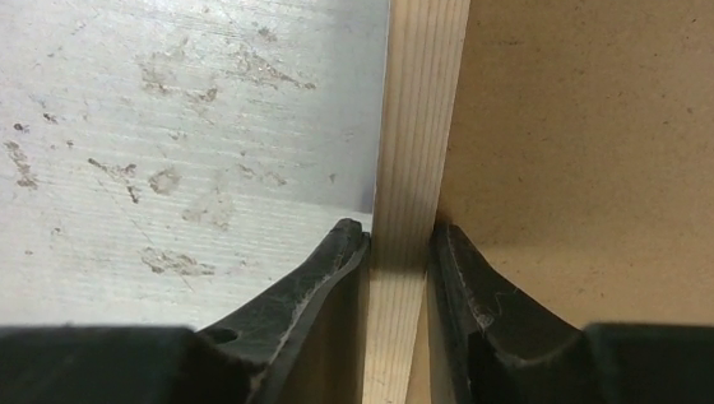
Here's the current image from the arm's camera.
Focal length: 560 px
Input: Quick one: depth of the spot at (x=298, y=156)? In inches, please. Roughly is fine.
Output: About 6 inches from the camera.
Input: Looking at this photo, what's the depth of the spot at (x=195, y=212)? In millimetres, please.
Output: I'd say 165 millimetres.
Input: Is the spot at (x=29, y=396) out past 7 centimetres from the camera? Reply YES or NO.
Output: NO
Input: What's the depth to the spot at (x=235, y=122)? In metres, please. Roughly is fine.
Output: I'd say 0.14 metres.
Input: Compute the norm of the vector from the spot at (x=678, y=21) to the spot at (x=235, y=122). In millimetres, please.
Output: They're about 109 millimetres apart.
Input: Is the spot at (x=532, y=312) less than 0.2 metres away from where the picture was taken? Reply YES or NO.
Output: YES
